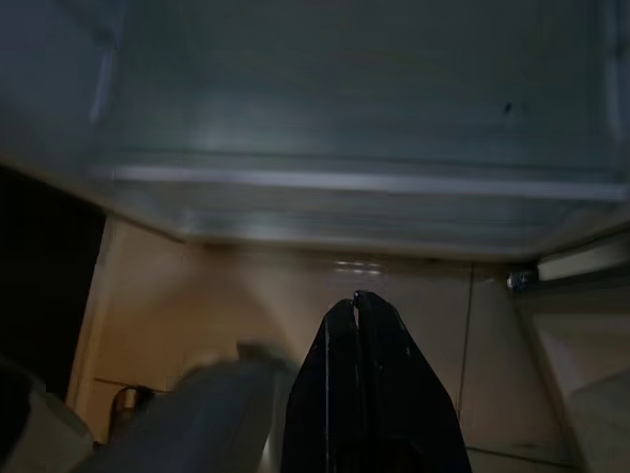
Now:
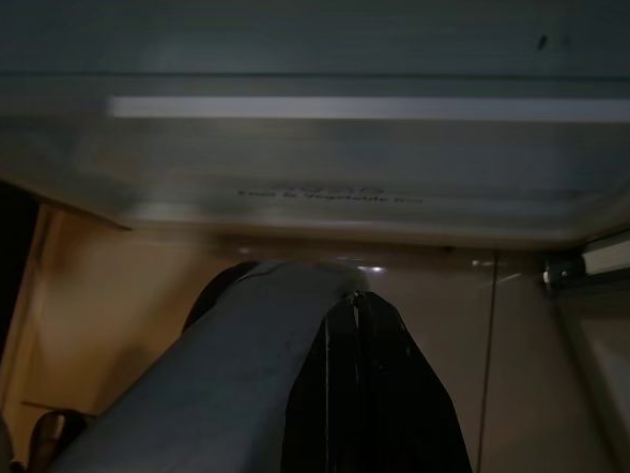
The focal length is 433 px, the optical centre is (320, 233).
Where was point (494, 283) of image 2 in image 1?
[471, 287]
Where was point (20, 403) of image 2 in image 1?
[93, 380]
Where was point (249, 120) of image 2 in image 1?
[298, 187]
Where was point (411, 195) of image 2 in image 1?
[404, 223]
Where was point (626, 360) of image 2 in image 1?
[557, 345]
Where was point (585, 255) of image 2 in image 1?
[539, 266]
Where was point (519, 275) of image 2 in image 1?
[492, 281]
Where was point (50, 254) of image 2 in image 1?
[114, 260]
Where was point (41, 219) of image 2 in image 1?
[105, 232]
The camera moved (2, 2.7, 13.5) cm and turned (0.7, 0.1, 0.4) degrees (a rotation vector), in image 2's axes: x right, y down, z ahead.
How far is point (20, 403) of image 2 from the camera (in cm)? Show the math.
Match in image 1: (93, 380)
Lens distortion: small
Corrected for the turn = (93, 380) rotated by (-0.7, -0.1, -0.4) degrees = (92, 388)
Disparity in x = 92 - 20 = 72 px
Pixels from centre = 92 - 320 = -228 px
Depth = (focal length · move right - pixels from centre · move ahead) / disparity = (433 · 2 - (-228) · 13.5) / 72 = (866 - (-3078)) / 72 = 3944 / 72 = 54.8 cm
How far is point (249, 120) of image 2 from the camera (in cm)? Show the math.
Match in image 1: (298, 187)
Lens distortion: small
Corrected for the turn = (298, 187) rotated by (-0.7, -0.1, -0.4) degrees = (297, 192)
Disparity in y = 192 - 120 = 72 px
Pixels from centre = 192 - 233 = -41 px
Depth = (focal length · move down - pixels from centre · move ahead) / disparity = (433 · 2.7 - (-41) · 13.5) / 72 = (1169.1 - (-553.5)) / 72 = 1722.6 / 72 = 23.9 cm
